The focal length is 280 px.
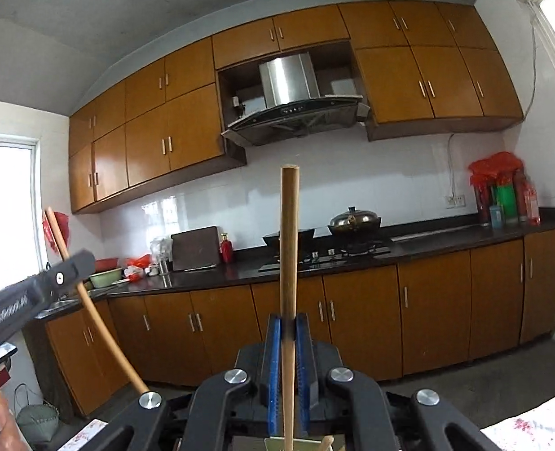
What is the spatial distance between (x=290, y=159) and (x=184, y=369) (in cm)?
160.1

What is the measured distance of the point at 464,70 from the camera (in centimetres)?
127.9

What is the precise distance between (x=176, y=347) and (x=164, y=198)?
1.225m

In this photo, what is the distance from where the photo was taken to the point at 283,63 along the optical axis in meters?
1.586

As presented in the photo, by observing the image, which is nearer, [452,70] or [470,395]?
[470,395]

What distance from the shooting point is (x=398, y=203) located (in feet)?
5.801

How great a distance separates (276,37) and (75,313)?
7.252 ft

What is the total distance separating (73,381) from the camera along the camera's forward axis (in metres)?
1.173

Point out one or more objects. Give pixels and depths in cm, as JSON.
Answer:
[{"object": "lidded pot", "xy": [354, 219], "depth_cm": 147.7}, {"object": "dark worktop", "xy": [424, 248], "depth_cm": 128.7}]

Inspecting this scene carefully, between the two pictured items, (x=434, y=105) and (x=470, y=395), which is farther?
(x=434, y=105)

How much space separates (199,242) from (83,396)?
143.2cm

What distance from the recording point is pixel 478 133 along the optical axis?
159.9cm

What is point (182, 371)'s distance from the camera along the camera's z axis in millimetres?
1559

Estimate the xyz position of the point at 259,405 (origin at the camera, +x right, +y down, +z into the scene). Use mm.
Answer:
(-6, 50, 65)

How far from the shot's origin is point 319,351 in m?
0.089

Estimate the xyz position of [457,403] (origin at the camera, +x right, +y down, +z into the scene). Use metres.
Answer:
(0.881, 0.847, 0.926)

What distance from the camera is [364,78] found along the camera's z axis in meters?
1.439

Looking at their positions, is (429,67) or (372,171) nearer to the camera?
(429,67)
